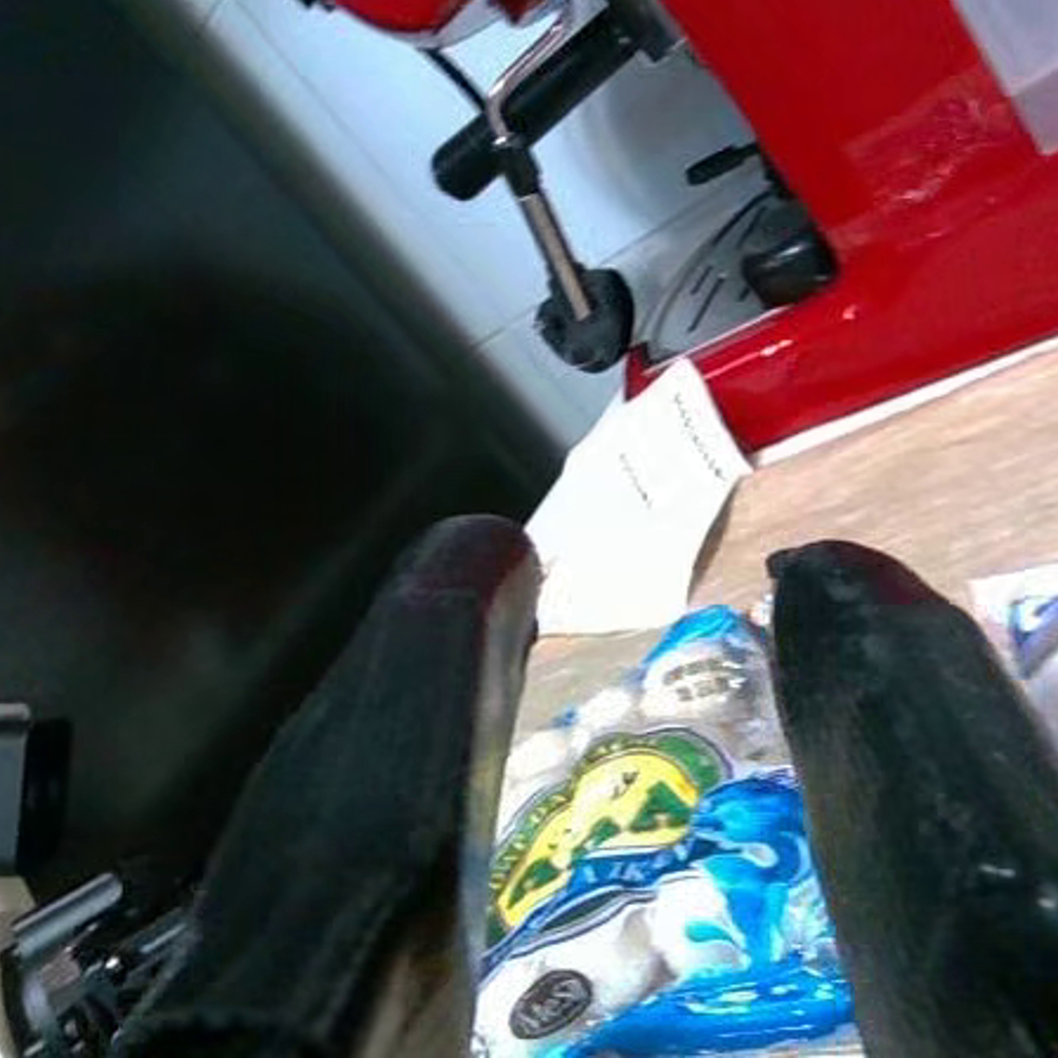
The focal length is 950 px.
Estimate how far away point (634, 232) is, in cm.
61.7
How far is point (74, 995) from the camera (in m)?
0.239
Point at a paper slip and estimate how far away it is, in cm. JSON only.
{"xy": [627, 516], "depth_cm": 37.1}
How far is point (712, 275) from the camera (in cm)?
44.5
